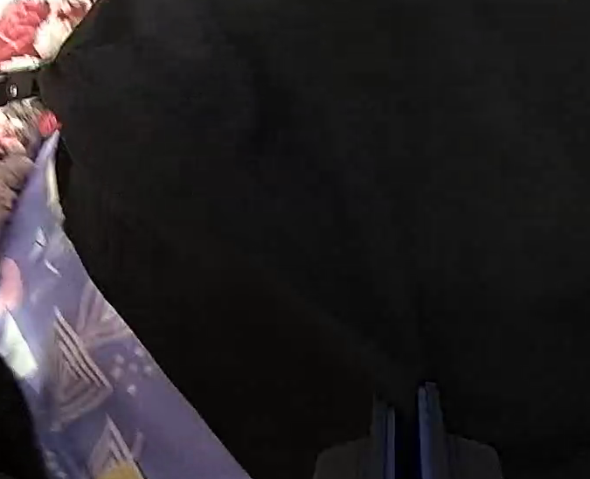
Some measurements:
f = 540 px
- pixel (154, 395) depth (from camera): 10 inches
- lens-to-pixel (295, 212) distance: 6 inches
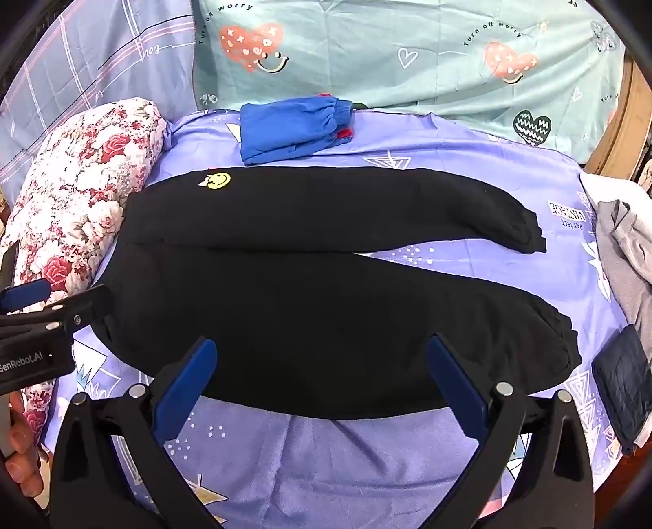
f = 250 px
- pixel (471, 262) depth (from camera): 13 inches
- lens-to-pixel (139, 111) distance: 14 inches
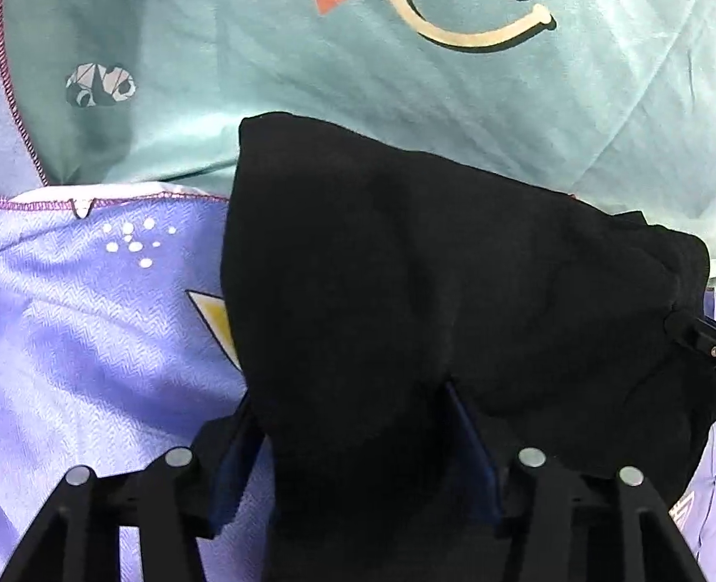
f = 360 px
- pixel (560, 95) depth (from camera): 6 inches
- lens-to-pixel (170, 243) distance: 6 inches
